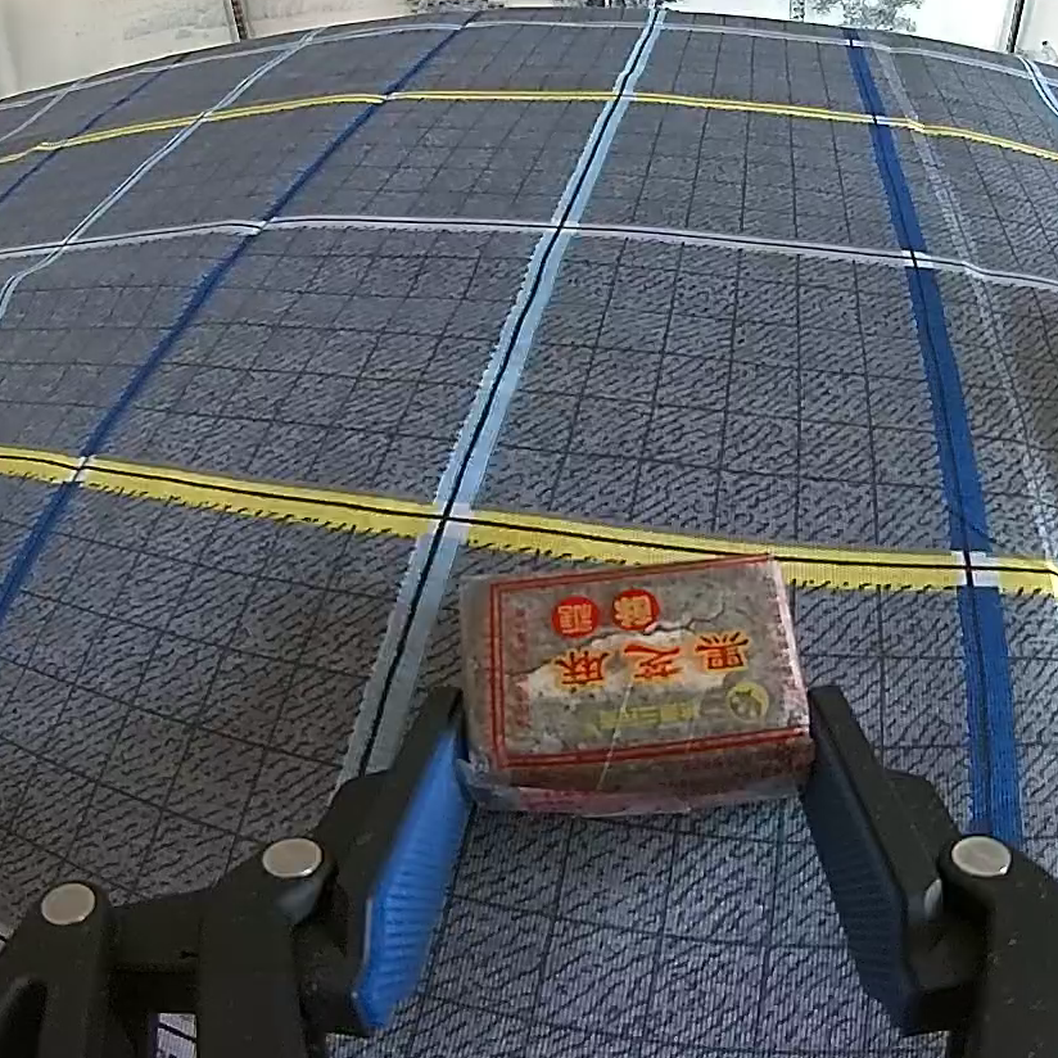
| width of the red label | 48 mm |
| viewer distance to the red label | 108 mm |
